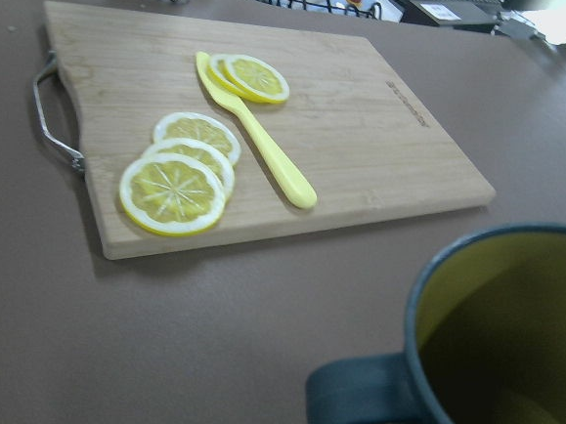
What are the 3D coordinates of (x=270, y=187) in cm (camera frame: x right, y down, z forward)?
(-0.8, -1.7, 30.3)

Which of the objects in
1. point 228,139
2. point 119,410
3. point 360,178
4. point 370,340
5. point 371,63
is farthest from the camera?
point 371,63

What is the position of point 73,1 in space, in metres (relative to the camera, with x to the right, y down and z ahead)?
(-0.182, -0.184, 0.400)

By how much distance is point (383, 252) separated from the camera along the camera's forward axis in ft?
1.066

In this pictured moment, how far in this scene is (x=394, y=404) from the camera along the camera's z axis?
0.352ft

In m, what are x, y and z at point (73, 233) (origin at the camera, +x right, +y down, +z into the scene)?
(-0.115, 0.012, 0.253)

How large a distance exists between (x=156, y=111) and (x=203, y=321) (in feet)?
0.503

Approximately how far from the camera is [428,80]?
0.542 meters

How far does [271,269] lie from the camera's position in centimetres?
28.1

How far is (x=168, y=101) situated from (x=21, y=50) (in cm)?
11.7

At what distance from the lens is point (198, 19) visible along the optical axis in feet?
1.379

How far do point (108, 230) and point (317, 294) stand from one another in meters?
0.126

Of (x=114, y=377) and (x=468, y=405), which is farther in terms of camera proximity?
(x=114, y=377)

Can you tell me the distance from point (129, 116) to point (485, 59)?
55.7cm

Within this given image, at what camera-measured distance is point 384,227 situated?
13.49 inches

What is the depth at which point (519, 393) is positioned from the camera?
165mm

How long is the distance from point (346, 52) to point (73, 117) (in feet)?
0.950

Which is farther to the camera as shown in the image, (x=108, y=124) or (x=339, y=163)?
(x=339, y=163)

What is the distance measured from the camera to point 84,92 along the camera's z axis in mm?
305

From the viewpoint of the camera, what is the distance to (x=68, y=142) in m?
0.291

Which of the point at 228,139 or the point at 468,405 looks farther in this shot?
the point at 228,139

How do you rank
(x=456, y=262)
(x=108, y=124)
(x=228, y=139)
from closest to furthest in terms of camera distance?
(x=456, y=262)
(x=108, y=124)
(x=228, y=139)

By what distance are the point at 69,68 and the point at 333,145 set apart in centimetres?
19.7
